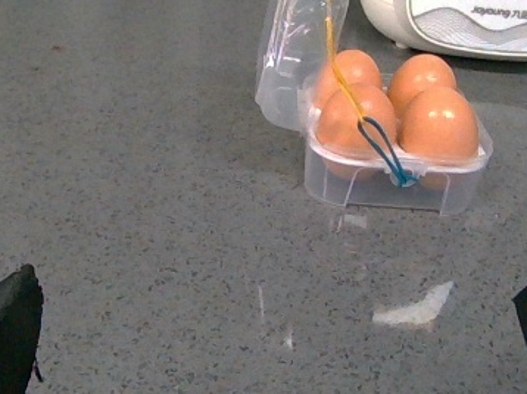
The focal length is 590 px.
Is the gripper to the left of the egg at column 423, row 71 in the image? Write 1 for yes and 0 for no.
1

How deep is the egg at column 423, row 71 relative to the fingertips, in the gripper's pointing direction?
24.9 centimeters

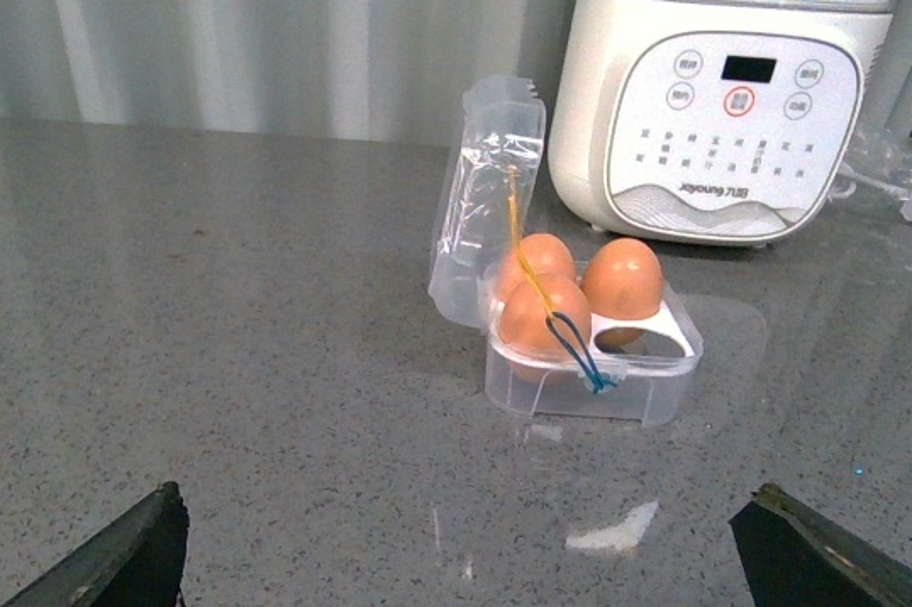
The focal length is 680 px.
Is the gripper to the left of the egg at column 546, row 253 in the image? Write 1 for yes and 0 for no.
1

How deep is the egg at column 546, row 253 relative to the fingertips, in the gripper's pointing direction?
24.5 centimeters

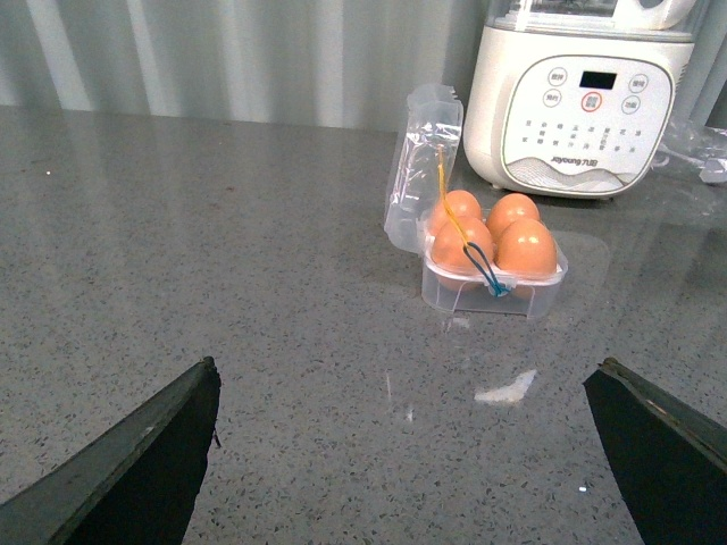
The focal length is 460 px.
Is the gripper to the left of the egg at column 514, row 207 in the image? Write 1 for yes and 0 for no.
1

How deep is the egg at column 514, row 207 relative to the fingertips, in the gripper's pointing direction?
24.8 centimeters

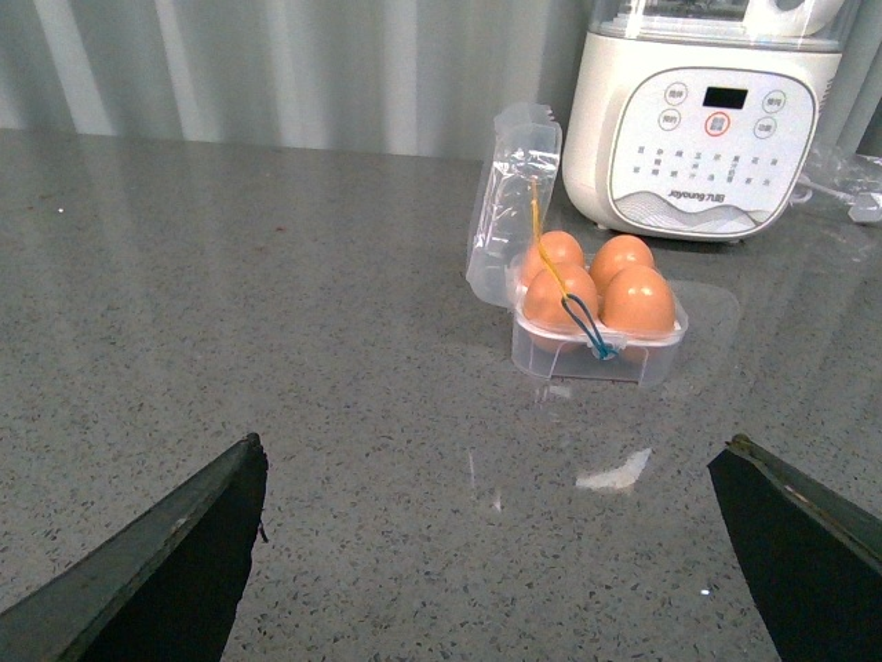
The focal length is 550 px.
Is the gripper to the left of the egg at column 638, row 306 in the image? Write 1 for yes and 0 for no.
1

How deep is the egg at column 638, row 306 relative to the fingertips, in the gripper's pointing direction?
19.7 centimeters

